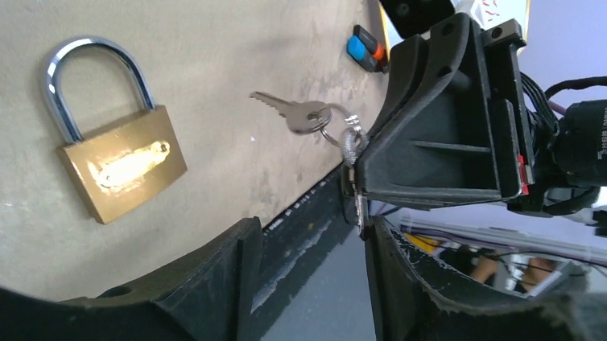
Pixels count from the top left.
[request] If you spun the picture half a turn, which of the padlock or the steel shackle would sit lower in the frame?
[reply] the steel shackle
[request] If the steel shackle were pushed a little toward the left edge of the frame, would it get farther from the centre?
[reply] yes
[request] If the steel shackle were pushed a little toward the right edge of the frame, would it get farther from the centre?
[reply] no
